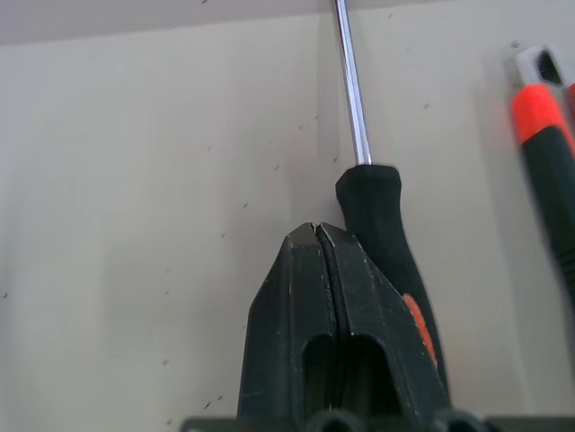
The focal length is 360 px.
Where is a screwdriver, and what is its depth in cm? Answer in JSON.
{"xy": [368, 189], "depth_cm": 10.3}
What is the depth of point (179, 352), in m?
0.104
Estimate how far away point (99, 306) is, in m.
0.108
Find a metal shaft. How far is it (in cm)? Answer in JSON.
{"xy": [348, 58], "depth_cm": 13.7}
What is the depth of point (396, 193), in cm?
10.5
